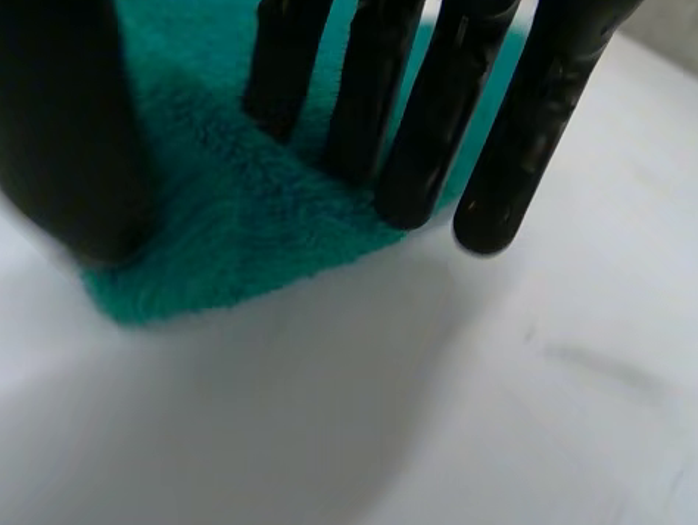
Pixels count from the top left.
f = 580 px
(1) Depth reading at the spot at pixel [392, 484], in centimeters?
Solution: The spot at pixel [392, 484] sits about 12.2 centimeters away.
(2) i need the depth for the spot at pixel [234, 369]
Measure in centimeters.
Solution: It's about 12.5 centimeters away.
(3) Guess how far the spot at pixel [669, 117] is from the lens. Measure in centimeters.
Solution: That's 40.9 centimeters.
